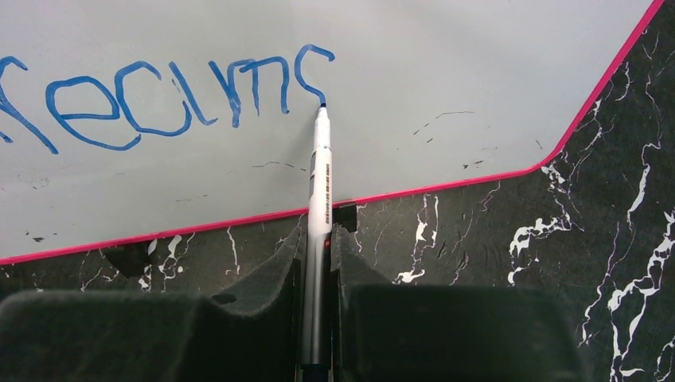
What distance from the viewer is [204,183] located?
209 millimetres

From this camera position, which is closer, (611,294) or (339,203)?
(339,203)

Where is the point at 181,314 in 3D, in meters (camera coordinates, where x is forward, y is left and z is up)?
(0.035, 0.016, -0.012)

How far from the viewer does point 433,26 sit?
0.534ft

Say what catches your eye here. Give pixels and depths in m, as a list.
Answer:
- white marker (319, 184): 0.152 m

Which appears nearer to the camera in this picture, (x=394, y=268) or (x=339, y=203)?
(x=339, y=203)

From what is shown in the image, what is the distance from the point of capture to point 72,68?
0.142 m

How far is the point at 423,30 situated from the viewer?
163 mm

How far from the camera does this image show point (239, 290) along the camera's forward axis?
8.1 centimetres

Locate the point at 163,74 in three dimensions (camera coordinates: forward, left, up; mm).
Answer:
(152, 78, 53)

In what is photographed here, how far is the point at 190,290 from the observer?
263mm

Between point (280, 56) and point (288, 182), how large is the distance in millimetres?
87

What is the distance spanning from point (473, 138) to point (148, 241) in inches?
9.76

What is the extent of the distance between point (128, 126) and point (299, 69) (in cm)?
8.8

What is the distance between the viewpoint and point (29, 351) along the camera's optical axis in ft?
0.102

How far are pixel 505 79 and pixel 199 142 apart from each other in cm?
17.5

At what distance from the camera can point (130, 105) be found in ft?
0.525

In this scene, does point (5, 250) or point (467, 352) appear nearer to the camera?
point (467, 352)
